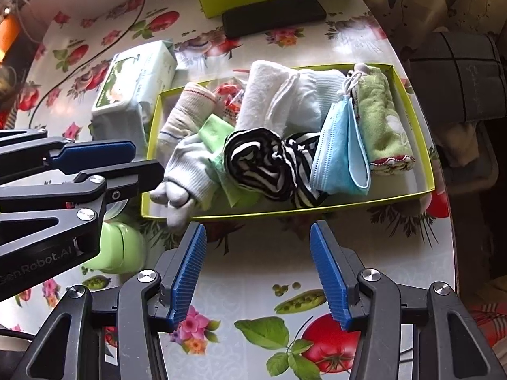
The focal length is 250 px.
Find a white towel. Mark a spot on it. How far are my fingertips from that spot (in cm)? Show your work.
Where the fingertips would meet: pixel (258, 231), depth: about 12.9 cm
White towel: pixel (271, 87), depth: about 22.8 cm
Ahead = object depth - fingertip depth = 22.8 - 12.9 = 9.9 cm
Right of the fingertips: about 1.3 cm
Down from the fingertips: about -10.7 cm
Distance = sqrt(ahead^2 + right^2 + down^2) = sqrt(9.9^2 + 1.3^2 + (-10.7)^2) = 14.6 cm
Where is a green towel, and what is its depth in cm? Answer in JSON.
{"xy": [383, 135], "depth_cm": 20.5}
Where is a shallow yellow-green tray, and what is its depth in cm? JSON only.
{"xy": [411, 184], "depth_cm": 22.3}
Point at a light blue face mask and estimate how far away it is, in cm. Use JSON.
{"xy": [341, 166], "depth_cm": 19.7}
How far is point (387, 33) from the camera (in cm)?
40.4
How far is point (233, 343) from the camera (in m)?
0.196
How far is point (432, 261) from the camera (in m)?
0.191
